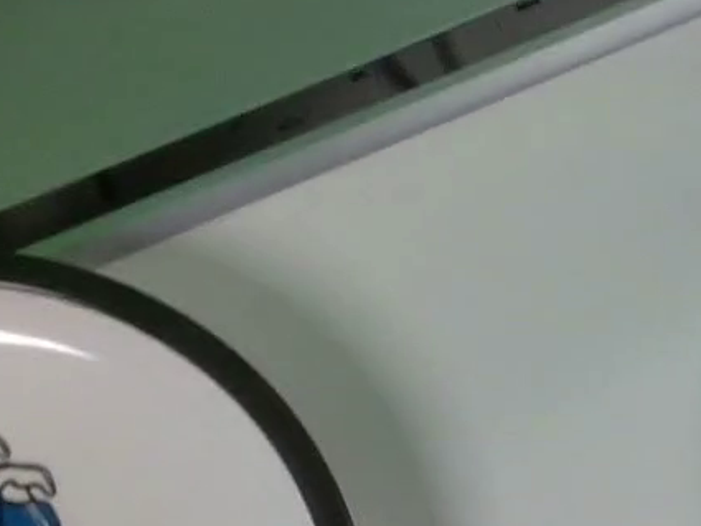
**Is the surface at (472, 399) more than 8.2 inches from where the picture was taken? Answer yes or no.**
Yes.

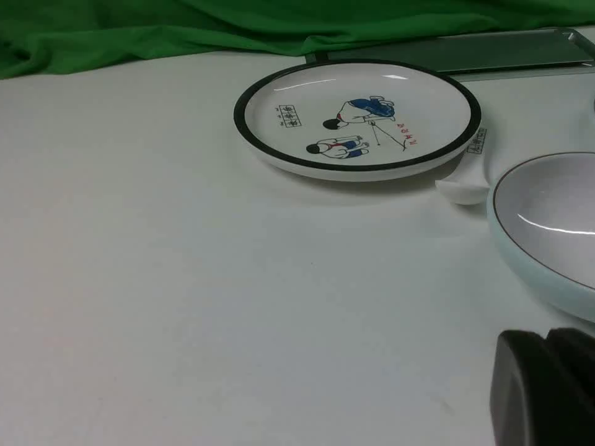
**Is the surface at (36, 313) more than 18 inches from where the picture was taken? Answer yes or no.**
No.

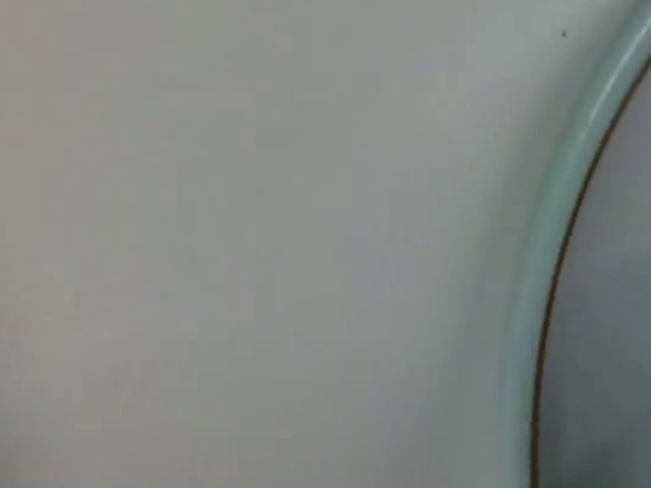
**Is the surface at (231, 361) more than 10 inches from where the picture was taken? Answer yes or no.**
No.

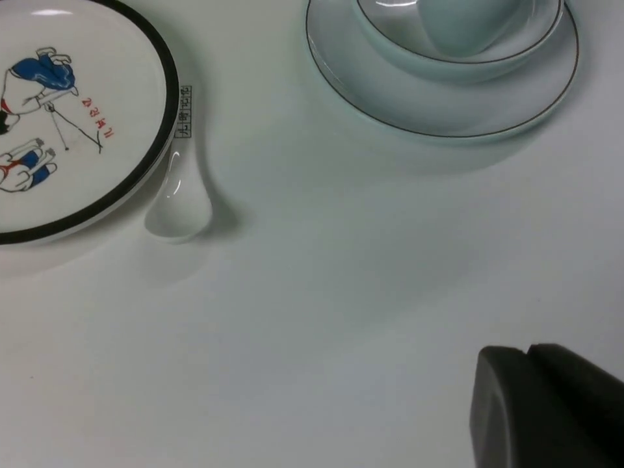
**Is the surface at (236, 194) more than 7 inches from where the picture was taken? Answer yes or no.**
Yes.

